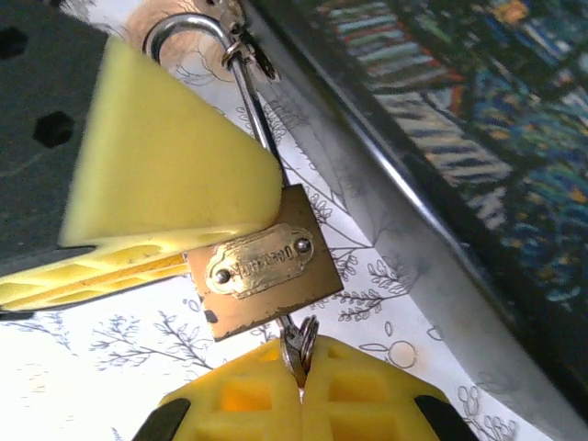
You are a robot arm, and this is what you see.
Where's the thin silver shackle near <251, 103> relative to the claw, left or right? left
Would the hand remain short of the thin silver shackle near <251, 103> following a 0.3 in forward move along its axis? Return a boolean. True
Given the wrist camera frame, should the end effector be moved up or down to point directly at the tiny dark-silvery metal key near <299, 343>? up
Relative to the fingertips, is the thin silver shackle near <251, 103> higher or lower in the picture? Higher
